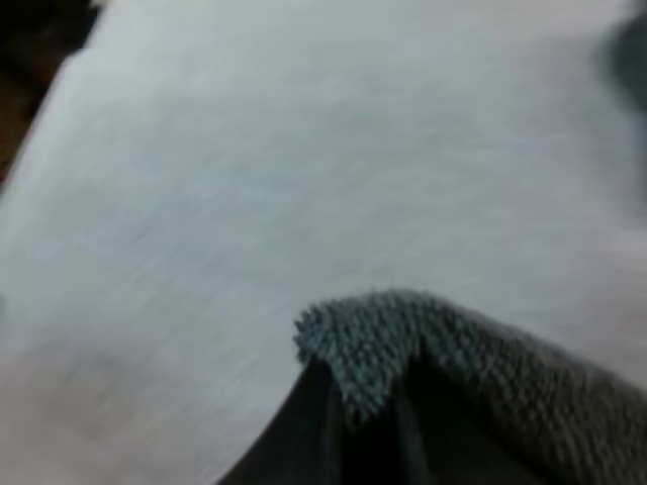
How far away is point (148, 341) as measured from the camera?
1.671ft

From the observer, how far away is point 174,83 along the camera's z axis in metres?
0.61

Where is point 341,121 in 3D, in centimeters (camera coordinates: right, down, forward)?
(0.9, -10.8, 51.0)

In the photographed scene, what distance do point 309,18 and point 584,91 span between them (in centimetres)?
25.7

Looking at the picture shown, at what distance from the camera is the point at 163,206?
0.56 metres

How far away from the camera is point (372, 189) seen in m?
0.47

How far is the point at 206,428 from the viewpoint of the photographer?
1.506ft

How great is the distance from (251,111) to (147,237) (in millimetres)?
146

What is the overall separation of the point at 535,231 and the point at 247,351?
0.741 ft

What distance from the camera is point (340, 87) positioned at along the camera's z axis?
1.714ft

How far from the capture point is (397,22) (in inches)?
20.48

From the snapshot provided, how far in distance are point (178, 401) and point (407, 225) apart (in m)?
0.22

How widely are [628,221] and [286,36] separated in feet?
1.12

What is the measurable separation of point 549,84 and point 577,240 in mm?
122

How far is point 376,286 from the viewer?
1.456 ft

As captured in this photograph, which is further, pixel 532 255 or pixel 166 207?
pixel 166 207

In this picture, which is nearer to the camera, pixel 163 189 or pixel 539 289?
pixel 539 289

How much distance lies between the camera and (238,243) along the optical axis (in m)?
0.51

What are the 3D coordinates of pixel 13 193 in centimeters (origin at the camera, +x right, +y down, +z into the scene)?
(-32.9, -6.1, 64.3)

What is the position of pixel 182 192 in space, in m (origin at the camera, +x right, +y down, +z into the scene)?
(-0.133, -0.053, 0.553)
